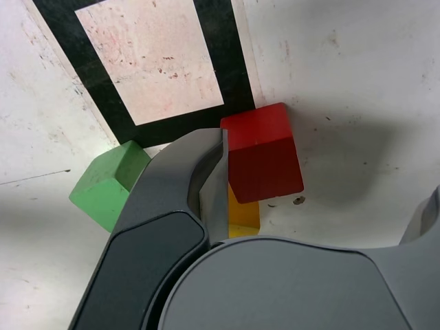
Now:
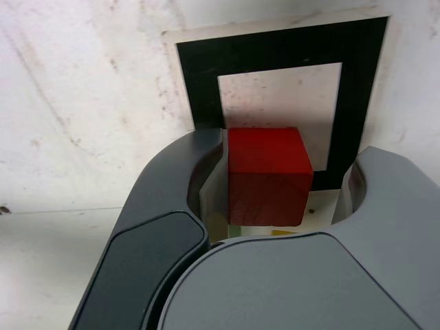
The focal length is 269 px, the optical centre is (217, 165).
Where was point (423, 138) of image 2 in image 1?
[311, 48]
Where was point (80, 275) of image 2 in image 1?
[45, 255]
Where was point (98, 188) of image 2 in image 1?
[21, 155]
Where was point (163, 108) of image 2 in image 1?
[41, 56]
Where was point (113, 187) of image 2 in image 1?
[33, 151]
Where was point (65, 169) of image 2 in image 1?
out of view
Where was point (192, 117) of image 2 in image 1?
[70, 61]
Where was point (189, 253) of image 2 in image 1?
on the gripper
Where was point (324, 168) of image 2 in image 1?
[222, 101]
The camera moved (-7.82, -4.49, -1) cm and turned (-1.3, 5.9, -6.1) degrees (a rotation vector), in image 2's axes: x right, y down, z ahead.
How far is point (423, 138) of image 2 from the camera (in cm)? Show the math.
Same point in image 1: (311, 48)
Lens distortion: small
Corrected for the turn = (311, 48) rotated by (1.3, -5.9, 6.1) degrees = (293, 54)
Shift in x = 293 - 423 = -130 px
Pixels from centre = 293 - 217 = 76 px
Depth = (focal length · move right - pixels from centre · move ahead) / shift = (269 · (-7.82) - 76 · (-1)) / (-130) = (-2103.58 - (-76)) / (-130) = -2027.58 / (-130) = 15.6 cm
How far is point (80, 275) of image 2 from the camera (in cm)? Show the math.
Same point in image 1: (45, 255)
Lens distortion: small
Corrected for the turn = (45, 255) rotated by (1.3, -5.9, 6.1) degrees = (-5, 233)
Shift in x = -5 - 80 = -85 px
Pixels from centre = -5 - 217 = -222 px
Depth = (focal length · move right - pixels from centre · move ahead) / shift = (269 · (-7.82) - (-222) · (-1)) / (-85) = (-2103.58 - 222) / (-85) = -2325.58 / (-85) = 27.4 cm
